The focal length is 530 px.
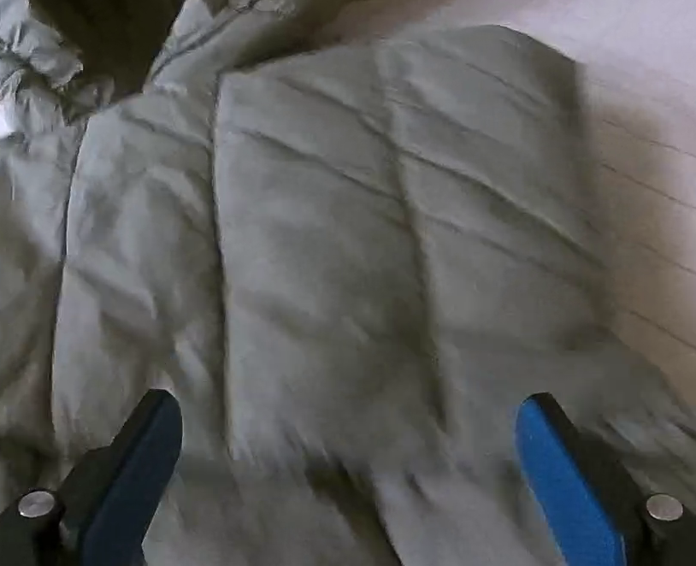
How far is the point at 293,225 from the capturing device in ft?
0.585

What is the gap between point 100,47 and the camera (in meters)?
0.325

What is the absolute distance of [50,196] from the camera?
204mm

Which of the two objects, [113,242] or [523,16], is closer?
[113,242]

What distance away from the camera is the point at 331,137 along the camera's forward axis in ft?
0.621

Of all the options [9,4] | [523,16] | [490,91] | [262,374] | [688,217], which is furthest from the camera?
[523,16]

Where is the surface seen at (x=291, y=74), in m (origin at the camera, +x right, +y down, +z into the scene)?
(-0.024, -0.088, 0.210)

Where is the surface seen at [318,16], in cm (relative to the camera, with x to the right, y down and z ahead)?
(-2.0, -17.6, 31.8)

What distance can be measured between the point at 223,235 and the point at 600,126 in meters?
0.225

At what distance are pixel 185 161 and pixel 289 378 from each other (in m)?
0.096

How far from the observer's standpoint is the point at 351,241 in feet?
0.572

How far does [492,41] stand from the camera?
0.679 feet

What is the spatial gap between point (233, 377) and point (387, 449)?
0.055 meters

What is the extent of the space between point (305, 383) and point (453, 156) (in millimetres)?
96

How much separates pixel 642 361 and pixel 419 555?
0.332 feet

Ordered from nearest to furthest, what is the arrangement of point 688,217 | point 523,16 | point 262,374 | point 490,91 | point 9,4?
point 262,374, point 490,91, point 688,217, point 9,4, point 523,16

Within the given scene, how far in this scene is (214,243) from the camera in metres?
0.182

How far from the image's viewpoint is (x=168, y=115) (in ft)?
0.695

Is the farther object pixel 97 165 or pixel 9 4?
pixel 9 4

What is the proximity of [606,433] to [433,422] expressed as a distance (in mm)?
60

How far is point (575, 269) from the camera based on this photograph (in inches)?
6.78

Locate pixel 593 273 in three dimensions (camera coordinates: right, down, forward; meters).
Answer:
(0.088, -0.003, 0.174)

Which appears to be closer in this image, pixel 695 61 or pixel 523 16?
pixel 695 61
